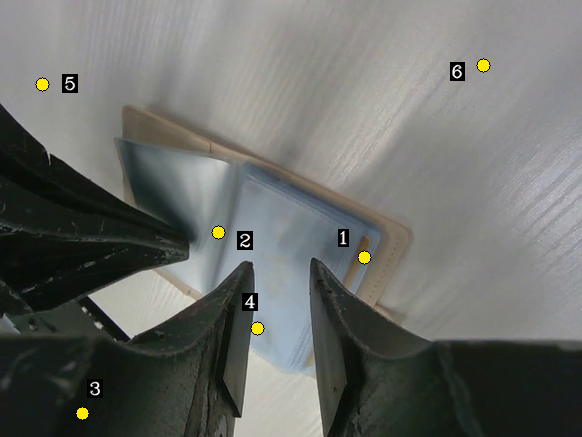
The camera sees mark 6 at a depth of 0.12 m.
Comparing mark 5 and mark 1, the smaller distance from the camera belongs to mark 1.
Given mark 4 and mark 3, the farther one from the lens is mark 4.
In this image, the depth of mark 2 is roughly 0.18 m.
